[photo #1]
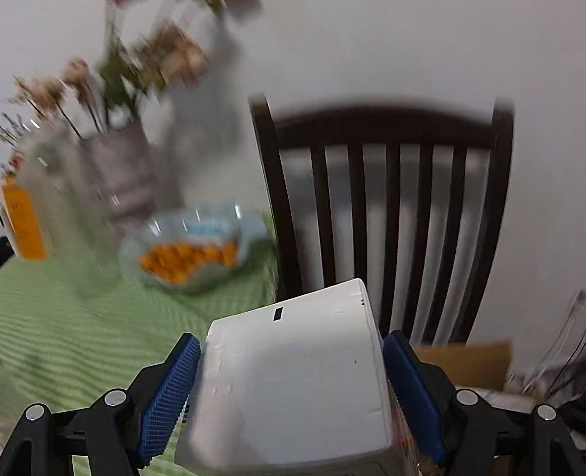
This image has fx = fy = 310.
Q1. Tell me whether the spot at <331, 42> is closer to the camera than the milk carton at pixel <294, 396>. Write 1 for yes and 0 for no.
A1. 0

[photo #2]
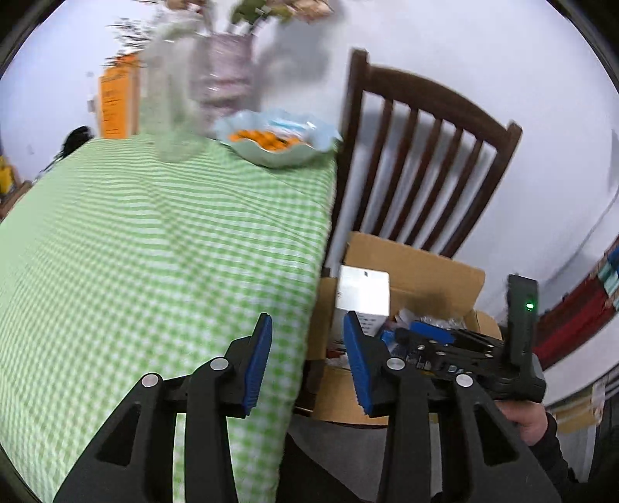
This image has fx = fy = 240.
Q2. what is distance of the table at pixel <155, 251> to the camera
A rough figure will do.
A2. 24 centimeters

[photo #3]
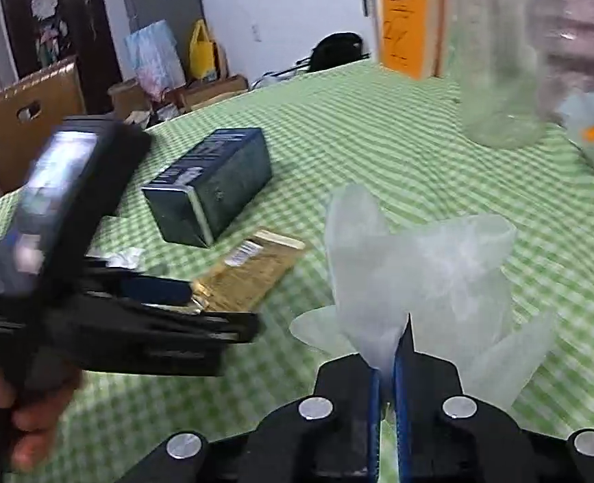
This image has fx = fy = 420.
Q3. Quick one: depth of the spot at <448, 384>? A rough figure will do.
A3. 9 centimeters

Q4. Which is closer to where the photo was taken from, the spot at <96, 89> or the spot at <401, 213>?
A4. the spot at <401, 213>

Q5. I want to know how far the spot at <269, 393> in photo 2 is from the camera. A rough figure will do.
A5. 17 centimeters

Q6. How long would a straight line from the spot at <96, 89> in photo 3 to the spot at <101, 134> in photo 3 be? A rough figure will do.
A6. 462 centimeters

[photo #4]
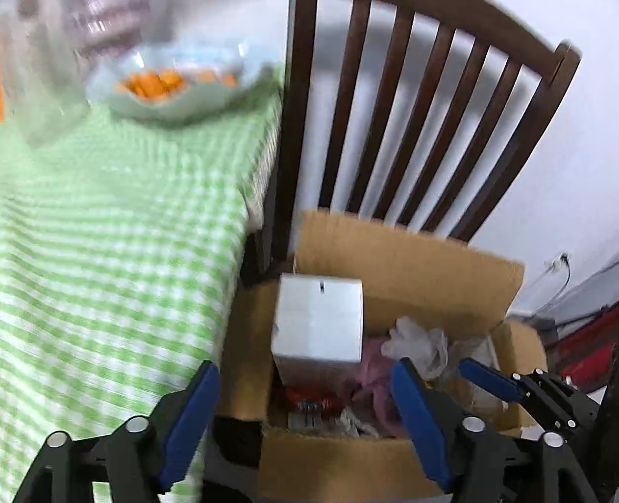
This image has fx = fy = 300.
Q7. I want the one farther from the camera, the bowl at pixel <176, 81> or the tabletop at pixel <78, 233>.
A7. the bowl

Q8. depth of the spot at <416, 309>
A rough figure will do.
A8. 34 centimeters

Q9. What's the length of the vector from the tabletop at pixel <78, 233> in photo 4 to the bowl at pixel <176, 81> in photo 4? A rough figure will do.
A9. 20 centimeters

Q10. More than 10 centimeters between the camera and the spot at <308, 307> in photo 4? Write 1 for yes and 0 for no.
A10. 1

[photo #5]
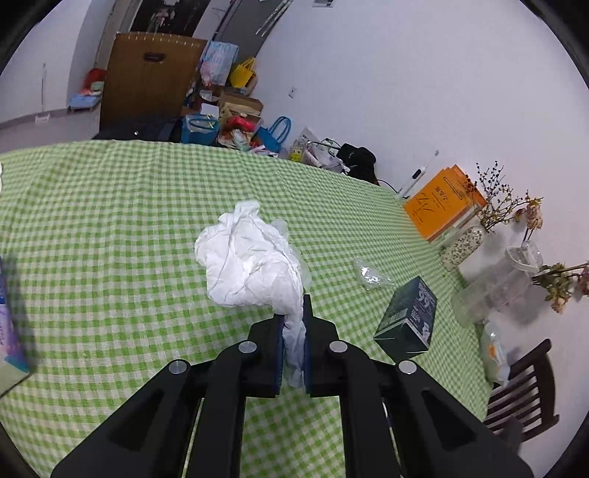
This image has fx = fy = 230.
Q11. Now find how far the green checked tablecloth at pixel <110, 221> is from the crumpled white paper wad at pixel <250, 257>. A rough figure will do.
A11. 21 centimeters

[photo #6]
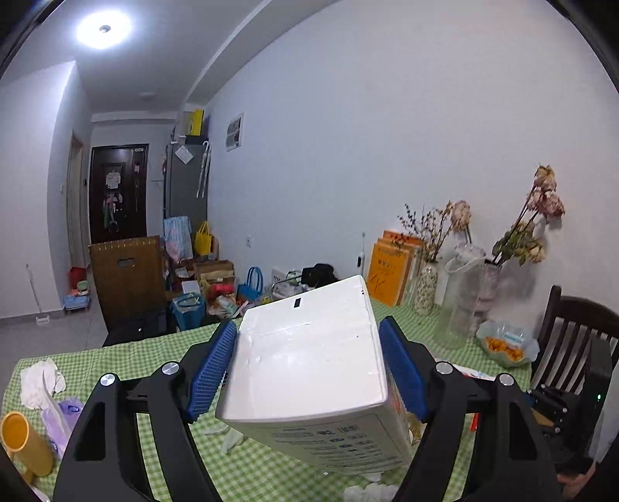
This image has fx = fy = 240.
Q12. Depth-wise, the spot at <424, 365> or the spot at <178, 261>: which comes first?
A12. the spot at <424, 365>

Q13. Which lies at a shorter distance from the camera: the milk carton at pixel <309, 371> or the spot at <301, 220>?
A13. the milk carton at pixel <309, 371>

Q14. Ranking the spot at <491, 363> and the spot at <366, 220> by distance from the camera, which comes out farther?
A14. the spot at <366, 220>

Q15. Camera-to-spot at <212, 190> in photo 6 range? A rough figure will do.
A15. 251 centimeters

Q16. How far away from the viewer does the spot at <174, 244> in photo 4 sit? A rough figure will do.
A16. 18 centimeters

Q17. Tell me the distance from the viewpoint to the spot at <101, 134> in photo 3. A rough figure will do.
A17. 17 centimeters

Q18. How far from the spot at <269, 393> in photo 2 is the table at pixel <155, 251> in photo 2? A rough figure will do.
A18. 20 centimeters

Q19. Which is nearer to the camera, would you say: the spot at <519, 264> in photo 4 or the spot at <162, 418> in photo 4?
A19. the spot at <162, 418> in photo 4

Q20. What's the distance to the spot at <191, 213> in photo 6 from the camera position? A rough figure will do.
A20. 261 centimeters

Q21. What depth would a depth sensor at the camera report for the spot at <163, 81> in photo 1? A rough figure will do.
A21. 38 centimeters

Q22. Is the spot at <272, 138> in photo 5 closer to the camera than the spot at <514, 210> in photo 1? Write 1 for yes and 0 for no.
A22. 0

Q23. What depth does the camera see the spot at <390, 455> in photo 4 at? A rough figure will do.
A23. 21 centimeters

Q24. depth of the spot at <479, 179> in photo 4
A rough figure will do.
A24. 46 centimeters

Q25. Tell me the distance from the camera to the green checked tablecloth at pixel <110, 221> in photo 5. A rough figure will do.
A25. 20 centimeters

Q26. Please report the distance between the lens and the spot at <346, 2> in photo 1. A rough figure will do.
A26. 40 centimeters

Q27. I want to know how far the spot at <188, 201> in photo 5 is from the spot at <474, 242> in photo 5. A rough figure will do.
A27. 73 centimeters

